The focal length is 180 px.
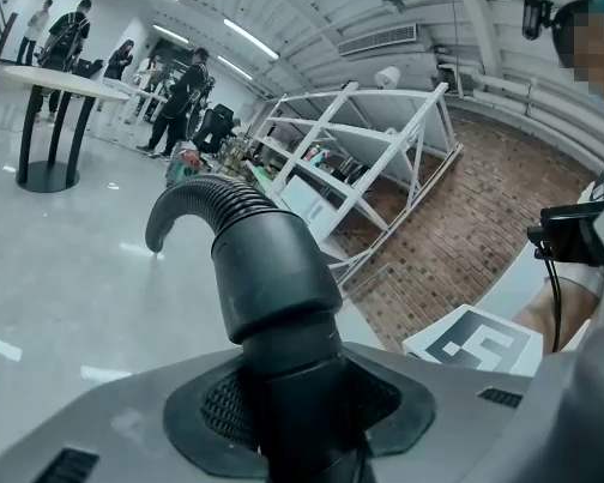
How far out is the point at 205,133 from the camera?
2.579m

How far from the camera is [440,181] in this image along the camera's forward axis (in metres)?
1.286

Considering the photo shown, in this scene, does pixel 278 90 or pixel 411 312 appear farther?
pixel 278 90

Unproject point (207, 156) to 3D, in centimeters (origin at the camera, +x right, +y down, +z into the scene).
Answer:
(-198.9, -185.7, 346.6)

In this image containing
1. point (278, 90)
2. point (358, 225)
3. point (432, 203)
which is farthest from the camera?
point (278, 90)

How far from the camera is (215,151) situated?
9.420 feet

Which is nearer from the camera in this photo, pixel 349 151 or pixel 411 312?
pixel 411 312

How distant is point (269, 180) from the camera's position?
2368 mm

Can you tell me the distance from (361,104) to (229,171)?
2.564m

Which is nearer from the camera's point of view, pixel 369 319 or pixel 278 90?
pixel 369 319

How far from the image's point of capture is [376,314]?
4.336ft

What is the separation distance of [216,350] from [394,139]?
1513 mm

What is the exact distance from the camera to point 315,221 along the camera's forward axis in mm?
1298

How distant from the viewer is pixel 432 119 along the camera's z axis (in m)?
1.024

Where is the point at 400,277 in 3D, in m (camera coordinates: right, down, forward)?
(0.766, 0.269, 1.294)

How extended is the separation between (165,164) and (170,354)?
2.581 metres

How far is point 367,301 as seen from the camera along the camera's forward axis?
4.659ft

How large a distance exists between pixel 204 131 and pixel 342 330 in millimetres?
3429

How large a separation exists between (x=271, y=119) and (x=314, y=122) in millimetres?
1542

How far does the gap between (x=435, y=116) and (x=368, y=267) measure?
1.270 metres

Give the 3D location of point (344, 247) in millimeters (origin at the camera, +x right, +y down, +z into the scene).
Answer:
(417, 56, 1758)

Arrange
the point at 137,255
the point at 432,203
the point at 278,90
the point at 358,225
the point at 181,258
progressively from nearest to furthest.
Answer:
the point at 137,255
the point at 181,258
the point at 432,203
the point at 358,225
the point at 278,90

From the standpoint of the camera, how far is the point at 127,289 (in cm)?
67.5
